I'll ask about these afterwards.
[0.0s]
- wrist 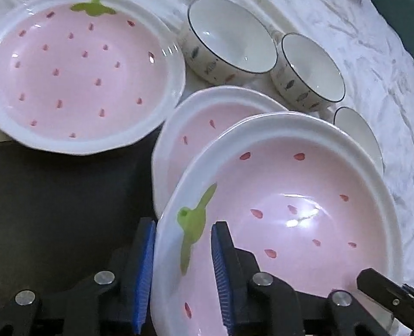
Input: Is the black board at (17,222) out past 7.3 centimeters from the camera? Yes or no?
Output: Yes.
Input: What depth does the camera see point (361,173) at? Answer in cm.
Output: 17.3 centimeters.
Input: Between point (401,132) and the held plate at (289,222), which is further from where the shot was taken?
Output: Point (401,132).
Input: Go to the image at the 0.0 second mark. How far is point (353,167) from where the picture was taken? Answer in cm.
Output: 17.2 centimeters.
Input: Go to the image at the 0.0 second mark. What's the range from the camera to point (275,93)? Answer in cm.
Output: 33.2 centimeters.
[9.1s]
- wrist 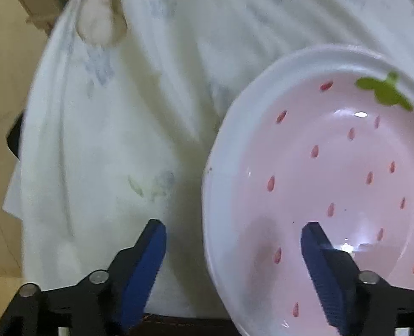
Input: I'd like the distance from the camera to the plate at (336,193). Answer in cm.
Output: 14.1 centimeters.
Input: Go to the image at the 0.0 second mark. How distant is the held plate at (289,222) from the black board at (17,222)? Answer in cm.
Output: 19.7 centimeters.
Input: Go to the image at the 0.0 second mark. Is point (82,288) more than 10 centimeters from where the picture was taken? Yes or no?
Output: No.
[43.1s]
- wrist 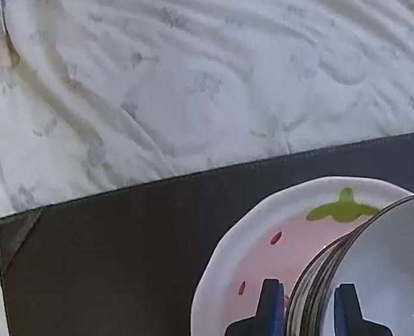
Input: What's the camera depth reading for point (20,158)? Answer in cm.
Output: 28.4 centimeters.
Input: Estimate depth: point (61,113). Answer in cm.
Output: 30.1 centimeters.
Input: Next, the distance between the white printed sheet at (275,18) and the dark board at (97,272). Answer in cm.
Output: 28.2 centimeters.
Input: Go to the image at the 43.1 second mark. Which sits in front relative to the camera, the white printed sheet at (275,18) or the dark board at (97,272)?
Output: The dark board.
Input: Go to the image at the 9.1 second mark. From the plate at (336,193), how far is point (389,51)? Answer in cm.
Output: 13.1 centimeters.
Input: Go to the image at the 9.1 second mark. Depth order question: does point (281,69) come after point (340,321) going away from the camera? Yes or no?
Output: Yes.
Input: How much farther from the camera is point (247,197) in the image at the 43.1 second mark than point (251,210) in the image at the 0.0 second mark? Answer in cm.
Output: 9.8 centimeters.
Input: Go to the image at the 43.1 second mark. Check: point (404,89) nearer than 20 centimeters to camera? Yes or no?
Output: No.
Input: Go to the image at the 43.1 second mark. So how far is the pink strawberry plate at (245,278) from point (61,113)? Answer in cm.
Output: 21.0 centimeters.
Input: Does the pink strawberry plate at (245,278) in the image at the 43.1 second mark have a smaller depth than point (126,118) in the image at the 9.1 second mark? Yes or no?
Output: No.
